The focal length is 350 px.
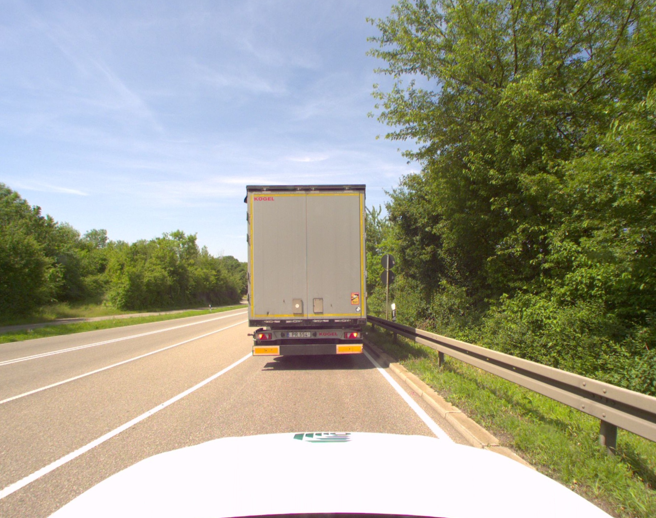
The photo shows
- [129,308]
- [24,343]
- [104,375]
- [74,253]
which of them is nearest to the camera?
[104,375]

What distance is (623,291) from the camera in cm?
611

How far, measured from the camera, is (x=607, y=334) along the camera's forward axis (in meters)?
5.95

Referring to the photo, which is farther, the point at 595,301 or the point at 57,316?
the point at 57,316

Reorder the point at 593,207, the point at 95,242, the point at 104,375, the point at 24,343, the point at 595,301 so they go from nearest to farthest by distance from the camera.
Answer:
the point at 593,207 → the point at 595,301 → the point at 104,375 → the point at 24,343 → the point at 95,242

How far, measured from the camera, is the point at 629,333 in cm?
557

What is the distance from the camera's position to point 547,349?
283 inches

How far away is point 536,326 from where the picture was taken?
7849 mm

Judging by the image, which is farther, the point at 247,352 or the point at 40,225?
the point at 40,225

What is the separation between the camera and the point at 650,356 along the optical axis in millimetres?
4659

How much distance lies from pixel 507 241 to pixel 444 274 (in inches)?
232

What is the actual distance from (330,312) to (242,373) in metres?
2.26

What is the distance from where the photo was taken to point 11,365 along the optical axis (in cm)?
815

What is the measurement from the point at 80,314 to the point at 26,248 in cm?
1187

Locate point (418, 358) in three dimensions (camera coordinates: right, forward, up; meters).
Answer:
(1.93, 7.49, -2.15)

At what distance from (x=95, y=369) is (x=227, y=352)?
11.1 ft

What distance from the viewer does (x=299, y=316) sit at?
7554 mm

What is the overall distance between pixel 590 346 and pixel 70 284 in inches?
1960

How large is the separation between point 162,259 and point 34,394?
170 ft

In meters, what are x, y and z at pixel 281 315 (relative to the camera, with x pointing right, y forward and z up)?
(-1.01, 7.49, -1.22)

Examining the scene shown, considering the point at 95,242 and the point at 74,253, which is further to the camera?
the point at 95,242

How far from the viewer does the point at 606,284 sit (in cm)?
629

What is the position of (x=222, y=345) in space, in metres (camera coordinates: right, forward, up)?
(-3.59, 11.52, -2.90)
